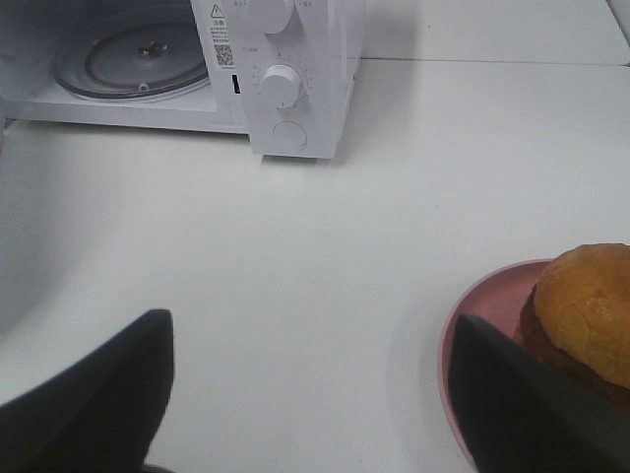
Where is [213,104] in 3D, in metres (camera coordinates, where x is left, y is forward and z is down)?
(0.113, 0.545, -0.126)

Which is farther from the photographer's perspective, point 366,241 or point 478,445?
point 366,241

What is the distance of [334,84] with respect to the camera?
0.477m

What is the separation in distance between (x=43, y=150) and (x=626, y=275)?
605mm

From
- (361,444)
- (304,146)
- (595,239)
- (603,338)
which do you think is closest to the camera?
(603,338)

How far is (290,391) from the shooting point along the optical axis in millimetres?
369

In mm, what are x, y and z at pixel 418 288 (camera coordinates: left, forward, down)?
(-89, 423, 60)

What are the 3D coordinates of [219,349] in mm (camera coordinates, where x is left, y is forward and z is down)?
(78, 397, 105)

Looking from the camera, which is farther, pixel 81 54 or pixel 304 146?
pixel 81 54

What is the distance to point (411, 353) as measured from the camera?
0.383m

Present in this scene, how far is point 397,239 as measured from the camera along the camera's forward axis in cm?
46.3

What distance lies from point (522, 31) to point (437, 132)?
268 millimetres

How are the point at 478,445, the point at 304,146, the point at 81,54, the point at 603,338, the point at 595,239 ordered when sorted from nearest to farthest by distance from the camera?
the point at 478,445 < the point at 603,338 < the point at 595,239 < the point at 304,146 < the point at 81,54

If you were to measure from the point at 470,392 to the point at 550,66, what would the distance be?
64.4 cm

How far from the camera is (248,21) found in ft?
1.417

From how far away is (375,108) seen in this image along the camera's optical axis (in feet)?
2.000

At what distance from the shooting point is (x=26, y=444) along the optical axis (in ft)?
0.219

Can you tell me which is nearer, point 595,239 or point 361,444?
point 361,444

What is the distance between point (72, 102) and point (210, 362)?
376mm

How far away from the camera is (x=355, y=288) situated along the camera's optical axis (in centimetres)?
42.8

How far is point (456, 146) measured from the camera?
1.804 feet

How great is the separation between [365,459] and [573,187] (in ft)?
1.089

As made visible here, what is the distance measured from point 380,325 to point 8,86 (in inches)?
21.05
